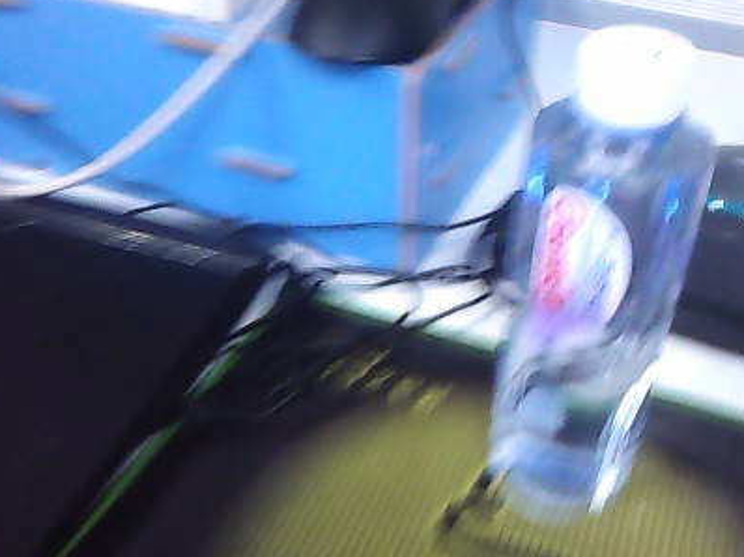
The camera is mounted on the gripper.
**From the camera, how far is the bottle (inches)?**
10.0 inches

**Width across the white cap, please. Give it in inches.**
1.3 inches

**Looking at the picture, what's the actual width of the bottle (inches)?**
2.3 inches

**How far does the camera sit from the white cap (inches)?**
9.5 inches

